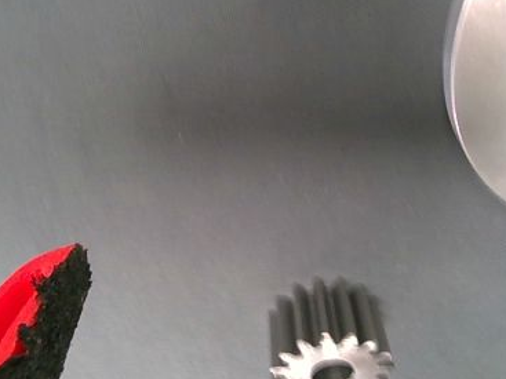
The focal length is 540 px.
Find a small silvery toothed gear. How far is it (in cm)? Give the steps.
Pixel: (332, 360)
Edge pixels: (272, 345), (388, 345)
Size in pixels = 388 − 272 = 116 px
Real size ≈ 3.9 cm
Depth = focal length × real size / size in pixels = 540 × 3.9 / 116 = 18.2 cm
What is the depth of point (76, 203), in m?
0.168
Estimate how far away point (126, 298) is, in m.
0.191
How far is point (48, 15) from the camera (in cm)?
13.5
